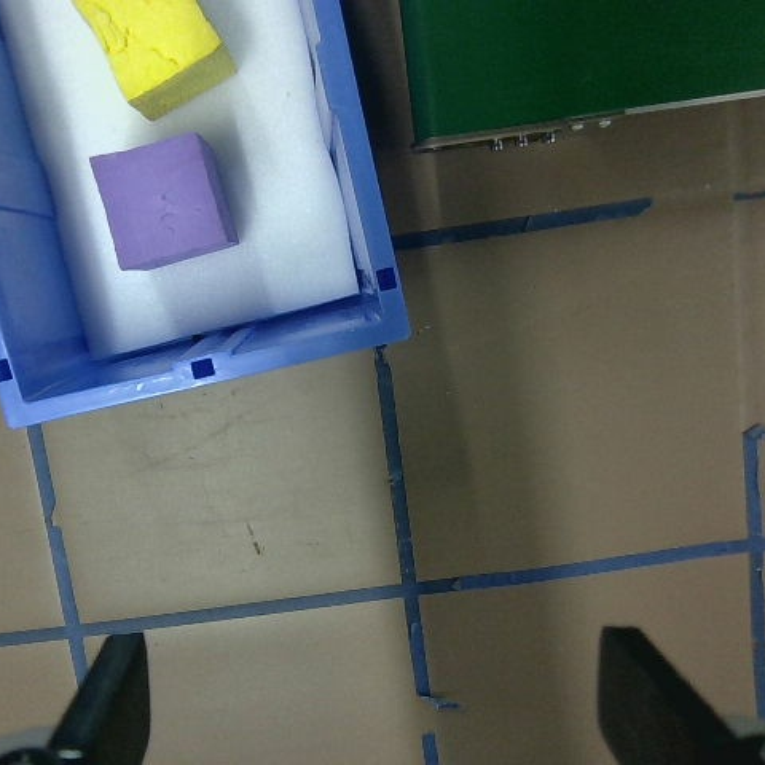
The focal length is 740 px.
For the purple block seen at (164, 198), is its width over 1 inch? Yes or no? Yes
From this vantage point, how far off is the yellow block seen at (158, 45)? 14.7 inches
